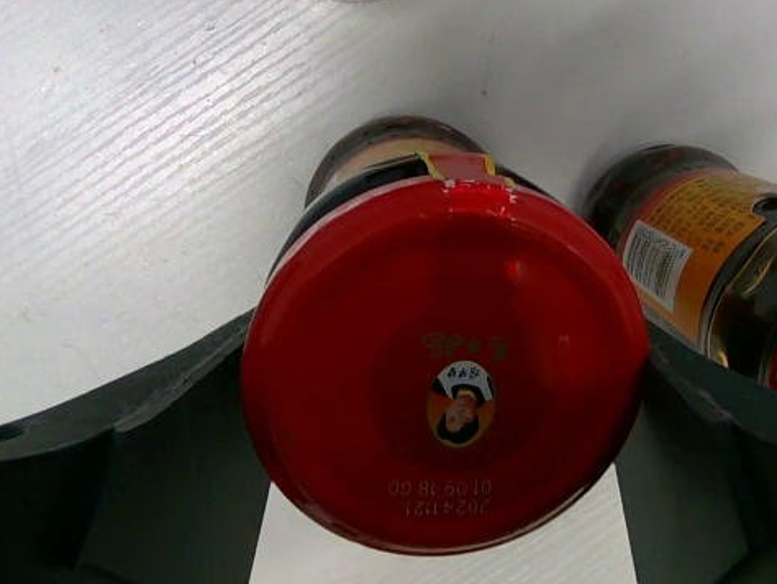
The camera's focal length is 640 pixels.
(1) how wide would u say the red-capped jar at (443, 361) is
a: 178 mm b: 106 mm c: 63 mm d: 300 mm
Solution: c: 63 mm
